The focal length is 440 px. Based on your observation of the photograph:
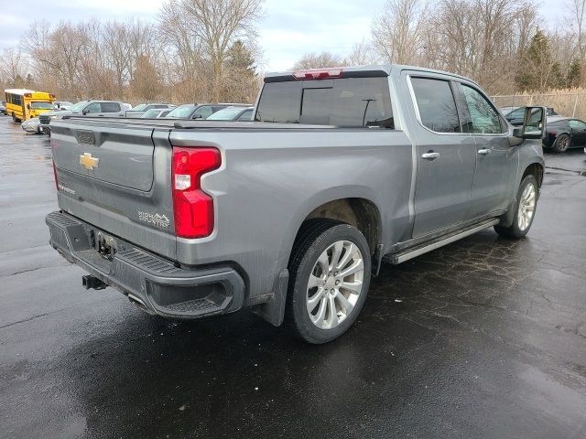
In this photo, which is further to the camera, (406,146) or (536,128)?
(536,128)

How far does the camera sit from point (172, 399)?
2.68 metres

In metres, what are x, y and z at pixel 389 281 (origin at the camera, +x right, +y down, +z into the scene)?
(1.00, 0.64, 4.55)

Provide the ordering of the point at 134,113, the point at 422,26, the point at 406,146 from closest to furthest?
1. the point at 406,146
2. the point at 134,113
3. the point at 422,26

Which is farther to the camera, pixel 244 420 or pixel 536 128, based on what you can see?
pixel 536 128

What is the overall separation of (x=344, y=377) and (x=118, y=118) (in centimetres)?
272

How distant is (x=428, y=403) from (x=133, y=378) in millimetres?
1878

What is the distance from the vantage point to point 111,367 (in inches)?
119

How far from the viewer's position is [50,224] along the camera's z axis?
11.4ft

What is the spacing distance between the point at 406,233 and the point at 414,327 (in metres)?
0.80

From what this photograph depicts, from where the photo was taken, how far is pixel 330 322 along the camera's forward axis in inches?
129

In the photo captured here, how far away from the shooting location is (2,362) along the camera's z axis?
3062 millimetres

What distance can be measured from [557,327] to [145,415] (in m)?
3.17

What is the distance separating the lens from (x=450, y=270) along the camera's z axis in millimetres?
4844

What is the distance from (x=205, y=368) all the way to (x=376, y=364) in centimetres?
118

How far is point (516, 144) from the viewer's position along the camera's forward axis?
5211mm

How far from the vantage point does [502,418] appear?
253 cm

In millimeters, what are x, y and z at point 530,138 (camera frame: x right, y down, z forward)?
(2820, -962, 5238)

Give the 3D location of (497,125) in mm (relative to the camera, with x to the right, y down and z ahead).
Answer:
(2331, -1069, 5027)

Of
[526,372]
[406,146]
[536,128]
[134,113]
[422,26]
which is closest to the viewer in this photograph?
[526,372]

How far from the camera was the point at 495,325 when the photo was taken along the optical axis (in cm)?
361

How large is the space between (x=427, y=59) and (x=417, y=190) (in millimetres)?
39910

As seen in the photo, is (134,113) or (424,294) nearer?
(424,294)
